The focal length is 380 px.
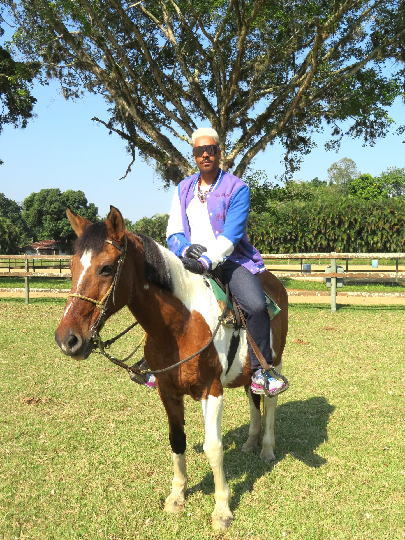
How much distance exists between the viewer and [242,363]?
121 inches

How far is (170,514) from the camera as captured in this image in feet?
9.96

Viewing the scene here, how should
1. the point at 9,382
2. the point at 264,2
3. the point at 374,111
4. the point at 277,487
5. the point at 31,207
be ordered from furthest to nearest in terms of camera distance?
the point at 31,207 > the point at 374,111 > the point at 264,2 > the point at 9,382 > the point at 277,487

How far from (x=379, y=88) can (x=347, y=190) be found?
59.1 m

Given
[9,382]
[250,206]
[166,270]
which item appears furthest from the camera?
[250,206]

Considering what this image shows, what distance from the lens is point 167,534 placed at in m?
2.80

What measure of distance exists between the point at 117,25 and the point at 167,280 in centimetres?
1396

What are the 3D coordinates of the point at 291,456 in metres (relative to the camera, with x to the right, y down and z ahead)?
(0.92, 1.94, 3.91)

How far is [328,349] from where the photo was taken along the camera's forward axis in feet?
25.5

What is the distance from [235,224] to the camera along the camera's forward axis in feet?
9.45

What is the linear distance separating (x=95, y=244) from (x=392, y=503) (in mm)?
3115

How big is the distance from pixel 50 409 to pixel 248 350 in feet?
11.1

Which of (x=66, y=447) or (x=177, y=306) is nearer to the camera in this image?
(x=177, y=306)

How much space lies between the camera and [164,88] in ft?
42.5

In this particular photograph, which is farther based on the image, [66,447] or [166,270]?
[66,447]

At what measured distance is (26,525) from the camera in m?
2.91

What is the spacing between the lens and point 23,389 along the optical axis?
5.75 metres

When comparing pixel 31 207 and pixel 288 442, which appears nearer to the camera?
pixel 288 442

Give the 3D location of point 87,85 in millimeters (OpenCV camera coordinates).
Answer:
(-4558, -7304, 14945)

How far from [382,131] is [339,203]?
1746 centimetres

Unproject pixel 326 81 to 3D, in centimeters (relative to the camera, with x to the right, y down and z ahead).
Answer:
(429, -648, 1298)

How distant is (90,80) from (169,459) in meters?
15.1

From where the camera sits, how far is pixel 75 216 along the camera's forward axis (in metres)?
2.59
